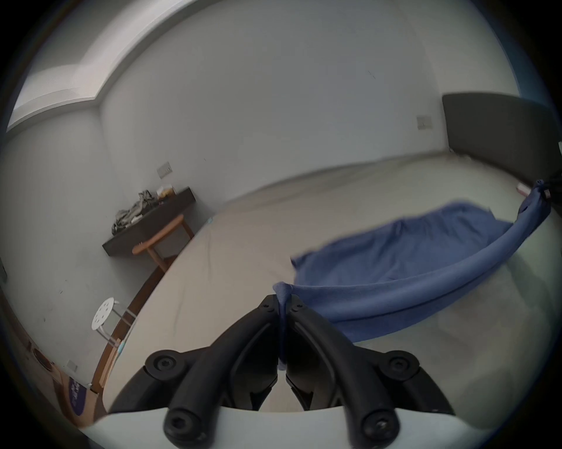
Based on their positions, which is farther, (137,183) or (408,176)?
(137,183)

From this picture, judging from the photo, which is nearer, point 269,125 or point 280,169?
point 269,125

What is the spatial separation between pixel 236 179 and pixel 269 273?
96.7 centimetres

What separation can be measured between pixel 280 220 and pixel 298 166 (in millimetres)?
606

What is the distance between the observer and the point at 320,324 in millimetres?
71

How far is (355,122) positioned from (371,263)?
1.033m

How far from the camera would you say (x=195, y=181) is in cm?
124.6

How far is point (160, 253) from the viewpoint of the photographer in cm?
169.2

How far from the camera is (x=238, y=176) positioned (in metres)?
1.205

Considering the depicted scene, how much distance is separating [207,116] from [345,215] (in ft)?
3.805

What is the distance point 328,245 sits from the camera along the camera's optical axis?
45.0 centimetres

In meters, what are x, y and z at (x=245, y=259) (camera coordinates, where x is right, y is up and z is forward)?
(-0.118, -0.113, 0.534)

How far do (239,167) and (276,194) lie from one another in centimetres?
41.3

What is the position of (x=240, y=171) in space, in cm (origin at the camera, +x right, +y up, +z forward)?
(-30.8, 40.4, 118.3)

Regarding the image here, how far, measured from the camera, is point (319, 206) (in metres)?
0.693

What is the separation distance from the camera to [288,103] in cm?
91.2

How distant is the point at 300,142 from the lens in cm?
104.5

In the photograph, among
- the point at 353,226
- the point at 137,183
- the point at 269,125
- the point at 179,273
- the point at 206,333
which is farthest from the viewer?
the point at 137,183

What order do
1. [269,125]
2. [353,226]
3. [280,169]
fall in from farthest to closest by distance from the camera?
[280,169] > [269,125] > [353,226]

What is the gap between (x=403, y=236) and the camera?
1.203ft

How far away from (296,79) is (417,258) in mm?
1179

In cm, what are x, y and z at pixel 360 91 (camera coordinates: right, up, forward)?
(53.7, 90.9, 80.7)

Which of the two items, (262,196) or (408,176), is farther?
(262,196)
